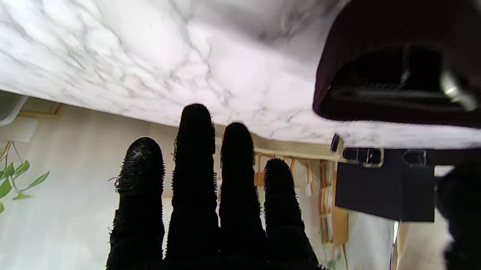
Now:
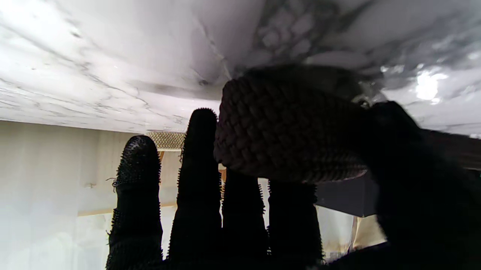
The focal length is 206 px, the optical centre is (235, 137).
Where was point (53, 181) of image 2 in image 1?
[108, 163]
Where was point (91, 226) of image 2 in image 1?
hidden
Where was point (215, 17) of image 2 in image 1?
out of view
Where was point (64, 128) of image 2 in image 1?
[121, 120]
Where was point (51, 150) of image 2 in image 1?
[110, 137]
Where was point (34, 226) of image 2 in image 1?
[89, 199]
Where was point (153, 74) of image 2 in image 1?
[230, 27]
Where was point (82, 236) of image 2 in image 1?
hidden
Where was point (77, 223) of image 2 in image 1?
hidden
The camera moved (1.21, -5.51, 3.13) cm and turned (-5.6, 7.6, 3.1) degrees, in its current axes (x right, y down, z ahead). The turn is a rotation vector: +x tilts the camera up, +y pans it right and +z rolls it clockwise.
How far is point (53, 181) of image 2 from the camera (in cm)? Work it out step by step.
Same point in image 1: (108, 163)
Lens distortion: small
Without the rotation = (108, 163) rotated by (5.6, -7.6, -3.1) degrees = (69, 152)
Parallax in y = 152 − 181 = -29 px
Pixels from centre = 152 − 137 = 15 px
Depth = (focal length × move down − pixels from centre × move ahead) / parallax = (206 × (-5.51) − 15 × 3.13) / (-29) = (-1135.06 − 46.95) / (-29) = -1182.01 / (-29) = 40.8 cm
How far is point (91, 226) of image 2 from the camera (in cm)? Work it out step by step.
Same point in image 1: hidden, so can't triangulate
Estimated depth ≈ 43.2 cm
